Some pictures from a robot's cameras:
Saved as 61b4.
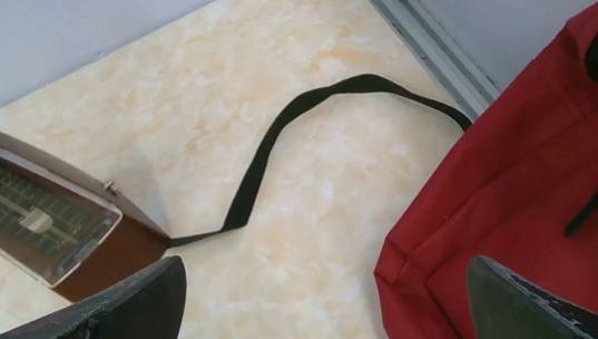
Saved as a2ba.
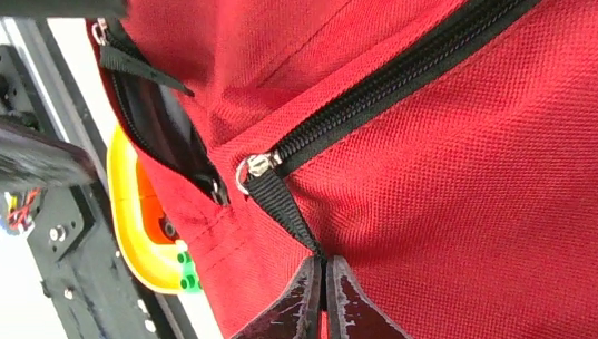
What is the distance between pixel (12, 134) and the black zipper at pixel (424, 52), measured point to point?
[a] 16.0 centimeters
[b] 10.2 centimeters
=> [b] 10.2 centimeters
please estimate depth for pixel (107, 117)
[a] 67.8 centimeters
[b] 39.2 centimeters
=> [b] 39.2 centimeters
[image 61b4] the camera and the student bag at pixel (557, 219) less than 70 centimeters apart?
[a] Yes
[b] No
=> [a] Yes
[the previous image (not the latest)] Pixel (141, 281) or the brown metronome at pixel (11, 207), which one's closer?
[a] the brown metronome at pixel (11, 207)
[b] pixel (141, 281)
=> [b] pixel (141, 281)
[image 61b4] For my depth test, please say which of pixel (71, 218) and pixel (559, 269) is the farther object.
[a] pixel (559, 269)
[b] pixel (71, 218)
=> [b] pixel (71, 218)
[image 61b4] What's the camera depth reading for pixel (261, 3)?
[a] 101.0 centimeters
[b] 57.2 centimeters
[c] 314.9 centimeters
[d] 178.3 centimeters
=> [b] 57.2 centimeters
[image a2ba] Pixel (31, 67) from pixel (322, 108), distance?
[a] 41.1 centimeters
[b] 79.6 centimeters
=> [a] 41.1 centimeters
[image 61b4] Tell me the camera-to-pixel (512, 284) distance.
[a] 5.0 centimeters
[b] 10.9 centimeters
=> [b] 10.9 centimeters
